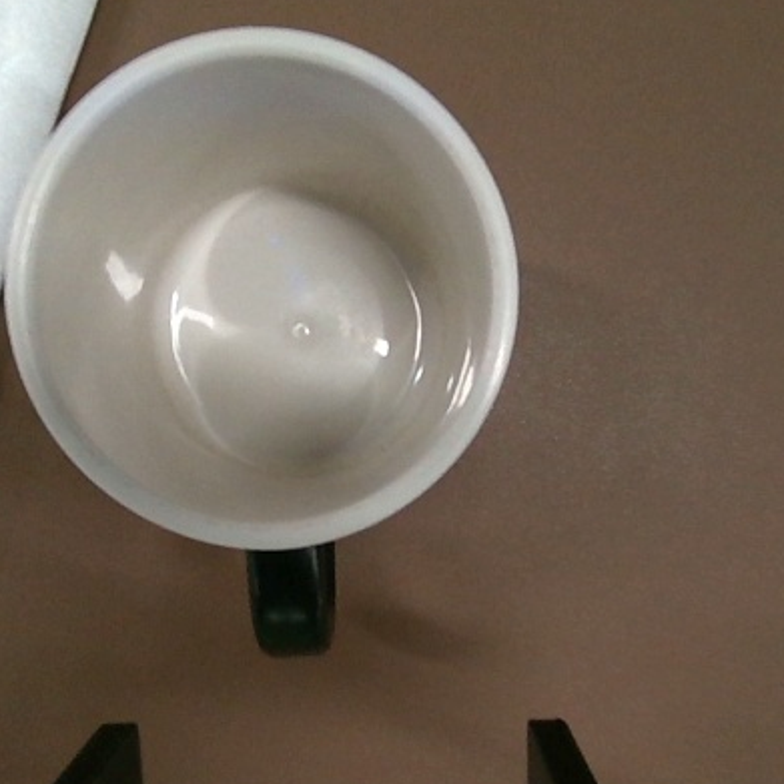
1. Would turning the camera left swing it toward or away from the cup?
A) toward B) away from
A)
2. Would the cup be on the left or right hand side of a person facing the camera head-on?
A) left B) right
B)
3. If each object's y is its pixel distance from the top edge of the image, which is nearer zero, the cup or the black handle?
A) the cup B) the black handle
A)
